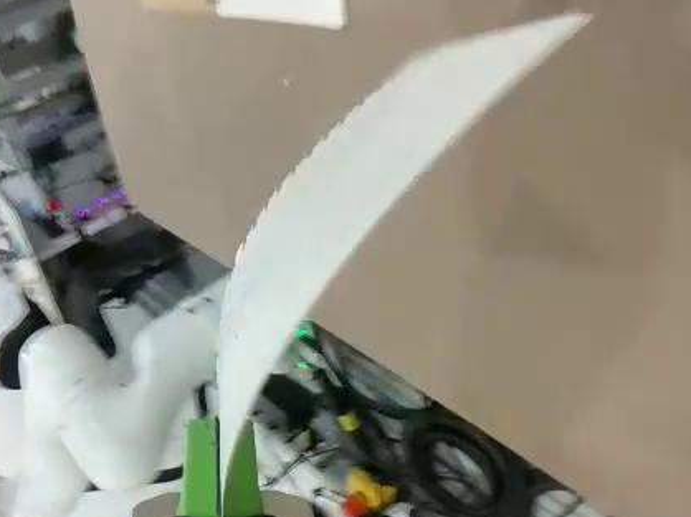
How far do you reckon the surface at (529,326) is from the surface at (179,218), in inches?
approx. 18.8 in
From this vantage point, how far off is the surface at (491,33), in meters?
approx. 0.301 m
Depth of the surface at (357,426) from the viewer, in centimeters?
approx. 83.7 cm
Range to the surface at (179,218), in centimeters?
approx. 71.7 cm
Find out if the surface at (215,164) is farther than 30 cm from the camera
yep
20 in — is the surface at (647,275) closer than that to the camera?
yep
